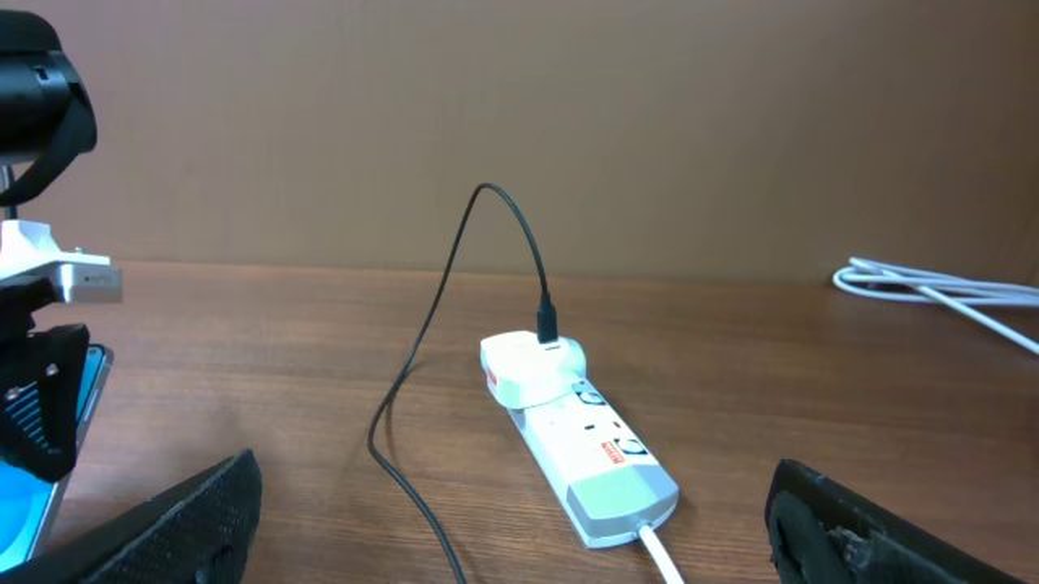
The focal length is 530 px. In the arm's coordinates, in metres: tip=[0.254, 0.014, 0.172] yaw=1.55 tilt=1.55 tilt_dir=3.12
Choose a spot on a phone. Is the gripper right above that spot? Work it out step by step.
Phone: at (30, 495)
Going straight down, the gripper lands: below the image
Gap right in the image ≈ -0.245 m
Gap up in the image ≈ 0.122 m
Image right, in the arm's axes = (cos(yaw), sin(yaw)) = (cos(1.55), sin(1.55)) = (0.021, 1.000)
Image up, in the arm's axes = (-sin(yaw), cos(yaw)) = (-1.000, 0.021)
Move = gap right × image right + gap up × image up = -0.245 × (0.021, 1.000) + 0.122 × (-1.000, 0.021) = (-0.127, -0.242) m
New position = tip + move = (0.254, 0.014) + (-0.127, -0.242) = (0.127, -0.228) m
Length of the move = √((-0.127)² + (-0.242)²) = 0.273 m
Lined up (within 0.02 m)? 0.273 ≥ 0.02, so no
